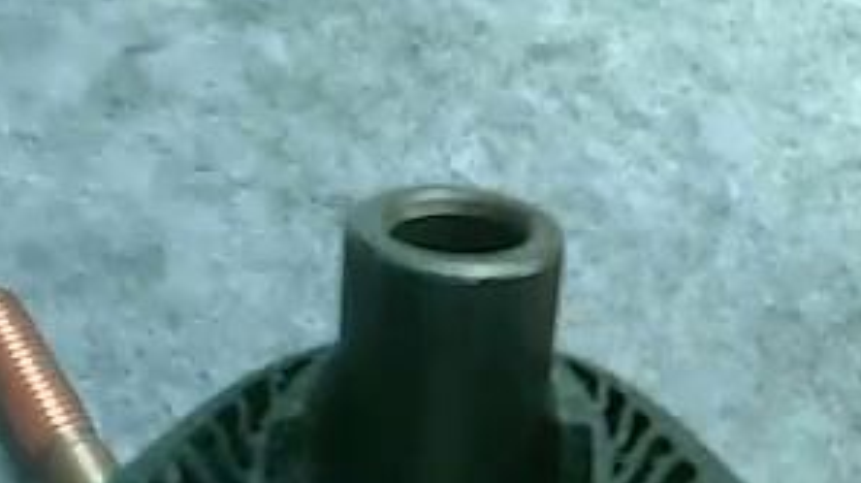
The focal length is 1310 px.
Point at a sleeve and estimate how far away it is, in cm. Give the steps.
Position in the image: (446, 373)
Edges: (315, 411), (557, 411)
Apparent span = 557 − 315 = 242 px
Real span ≈ 2.1 cm
Distance from the camera = focal length × real span ÷ apparent span = 1310 × 2.1 ÷ 242 = 11.4 cm
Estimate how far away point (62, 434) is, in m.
0.18
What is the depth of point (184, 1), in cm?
22.9
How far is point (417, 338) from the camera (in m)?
0.11
